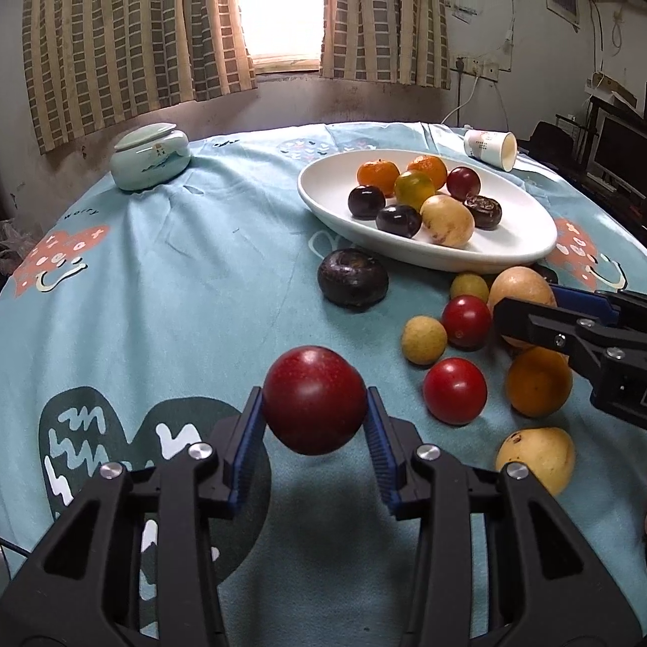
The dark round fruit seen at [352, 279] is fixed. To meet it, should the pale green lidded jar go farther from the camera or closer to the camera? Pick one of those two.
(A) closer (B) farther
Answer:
A
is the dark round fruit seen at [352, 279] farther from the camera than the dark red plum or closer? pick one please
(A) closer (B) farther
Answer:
B
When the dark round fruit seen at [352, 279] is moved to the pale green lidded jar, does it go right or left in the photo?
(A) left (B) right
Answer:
A
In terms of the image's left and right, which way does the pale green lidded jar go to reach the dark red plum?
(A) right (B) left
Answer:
A
